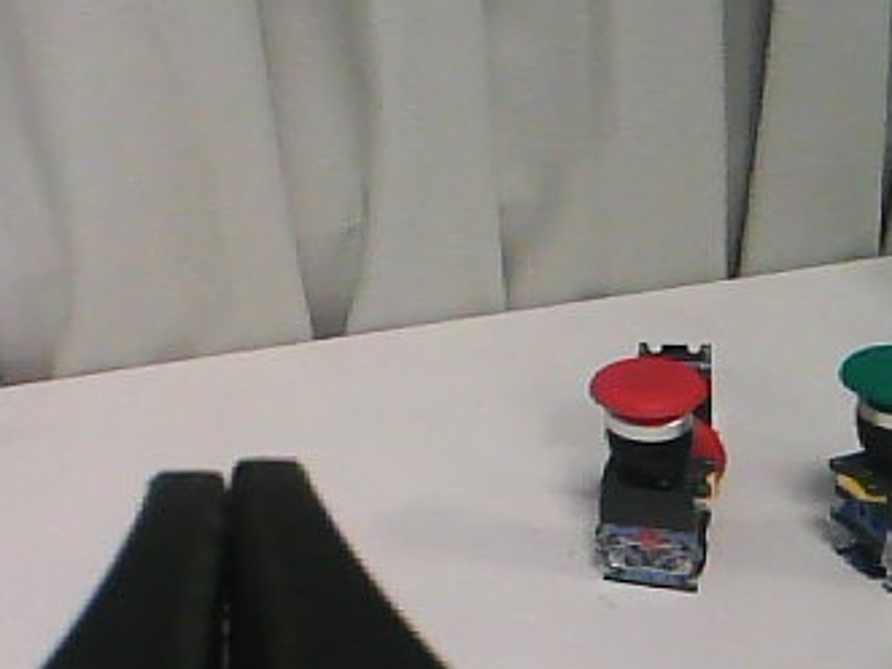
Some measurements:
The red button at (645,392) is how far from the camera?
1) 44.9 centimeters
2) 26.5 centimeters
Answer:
1
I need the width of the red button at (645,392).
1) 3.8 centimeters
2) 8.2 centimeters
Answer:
1
